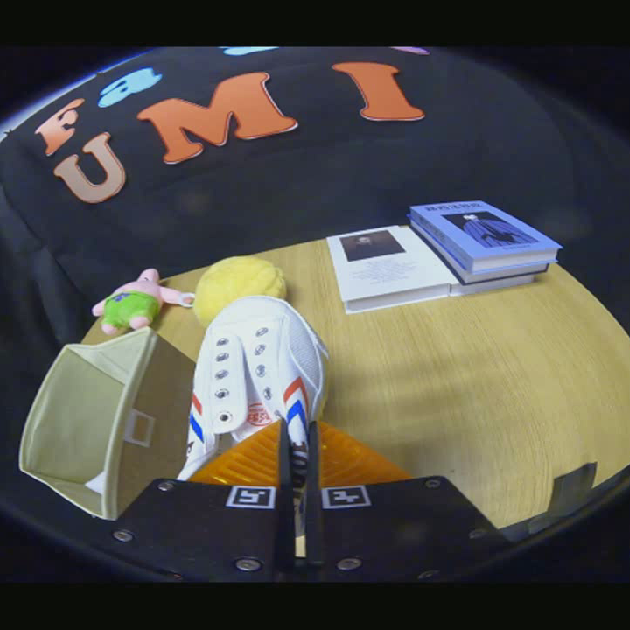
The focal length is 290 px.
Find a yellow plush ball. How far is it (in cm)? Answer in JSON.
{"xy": [241, 284], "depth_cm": 39.9}
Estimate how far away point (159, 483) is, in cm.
6.9
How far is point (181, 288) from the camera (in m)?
0.641
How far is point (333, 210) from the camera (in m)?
0.677
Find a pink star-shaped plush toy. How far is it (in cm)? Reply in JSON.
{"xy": [137, 302], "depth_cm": 50.2}
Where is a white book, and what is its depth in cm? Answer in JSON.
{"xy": [389, 267], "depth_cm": 46.2}
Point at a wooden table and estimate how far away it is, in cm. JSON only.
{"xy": [477, 385], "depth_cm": 27.8}
